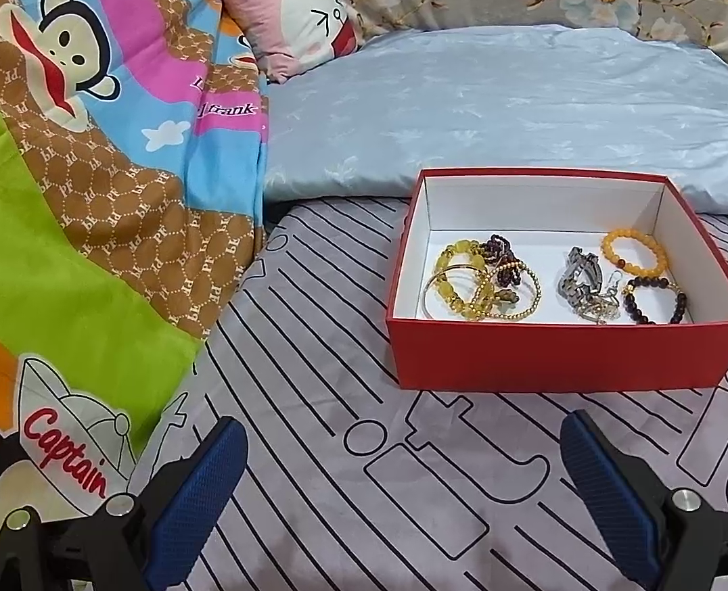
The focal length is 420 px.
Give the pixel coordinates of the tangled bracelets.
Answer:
(484, 280)

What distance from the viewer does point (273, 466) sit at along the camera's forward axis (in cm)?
23.7

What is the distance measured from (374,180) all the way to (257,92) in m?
0.31

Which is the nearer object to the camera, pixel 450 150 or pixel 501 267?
pixel 501 267

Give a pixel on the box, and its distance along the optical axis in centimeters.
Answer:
(570,351), 20.7 centimeters

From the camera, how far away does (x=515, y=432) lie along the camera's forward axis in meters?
0.23

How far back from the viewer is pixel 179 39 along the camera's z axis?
56.0cm

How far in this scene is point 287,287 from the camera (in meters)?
0.36

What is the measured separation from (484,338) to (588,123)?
1.334 feet

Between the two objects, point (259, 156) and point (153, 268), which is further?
point (259, 156)

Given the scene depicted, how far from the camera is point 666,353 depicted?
0.19 m

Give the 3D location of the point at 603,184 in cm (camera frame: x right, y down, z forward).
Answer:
(20.9, -9.9, 31.3)

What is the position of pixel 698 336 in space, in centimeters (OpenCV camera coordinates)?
(18.6, 2.3, 17.7)

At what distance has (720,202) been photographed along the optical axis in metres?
0.31

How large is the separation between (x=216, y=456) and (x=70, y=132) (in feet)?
1.29

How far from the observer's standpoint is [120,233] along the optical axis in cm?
35.0

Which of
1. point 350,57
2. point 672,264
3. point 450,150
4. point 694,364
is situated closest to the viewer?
point 694,364

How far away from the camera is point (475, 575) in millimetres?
171

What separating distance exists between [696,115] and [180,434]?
0.79 meters
